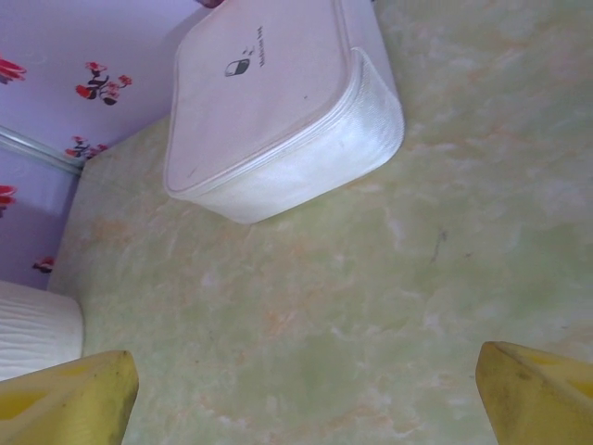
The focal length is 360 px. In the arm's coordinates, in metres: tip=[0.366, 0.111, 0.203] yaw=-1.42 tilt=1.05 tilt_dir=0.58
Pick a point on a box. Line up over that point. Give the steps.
Box: at (279, 121)
Going straight down, the gripper lands at: (483, 385)
Gap right in the image ≈ -0.085 m
Gap up in the image ≈ 0.195 m
Image right, in the arm's axes = (cos(yaw), sin(yaw)) = (cos(-1.42), sin(-1.42)) = (0.150, -0.989)
Image up, in the arm's axes = (-sin(yaw), cos(yaw)) = (0.989, 0.150)
Move = gap right × image right + gap up × image up = -0.085 × (0.150, -0.989) + 0.195 × (0.989, 0.150) = (0.180, 0.113) m
Target = tip + move = (0.366, 0.111) + (0.180, 0.113) = (0.546, 0.224) m
Distance to move = √(0.180² + 0.113²) = 0.213 m
Lined up before the move (within 0.02 m)? 0.213 ≥ 0.02, so no
